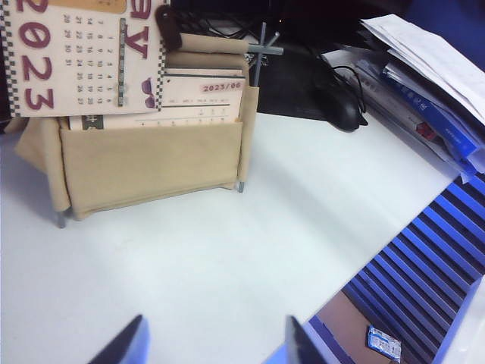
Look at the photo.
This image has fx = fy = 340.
the 3d offset from hand to the page in hand frame
Answer in a sentence.
The page is 10.9 centimetres to the left, 4.1 centimetres up and 19.3 centimetres forward.
How far must the jaws travel forward to reach the level of the calendar? Tell me briefly.
Approx. 24.9 centimetres.
Does aligning the hand with the calendar involve moving right? True or false?
false
